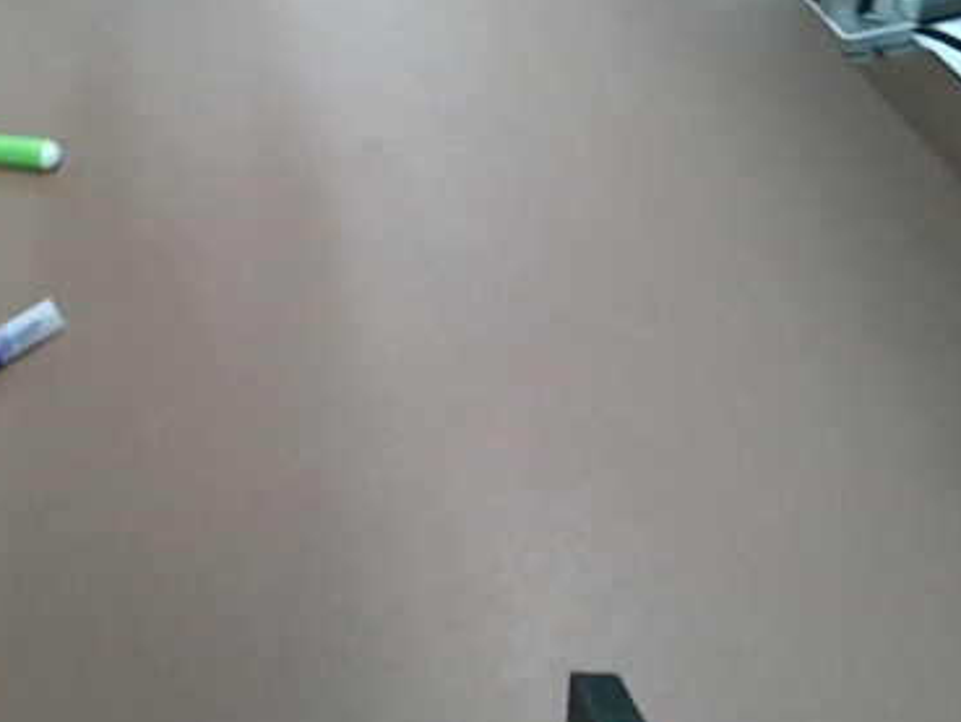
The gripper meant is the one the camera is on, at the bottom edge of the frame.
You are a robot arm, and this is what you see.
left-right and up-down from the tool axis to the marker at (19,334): 6 inches left; 1 inch up
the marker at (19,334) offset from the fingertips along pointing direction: 13 inches
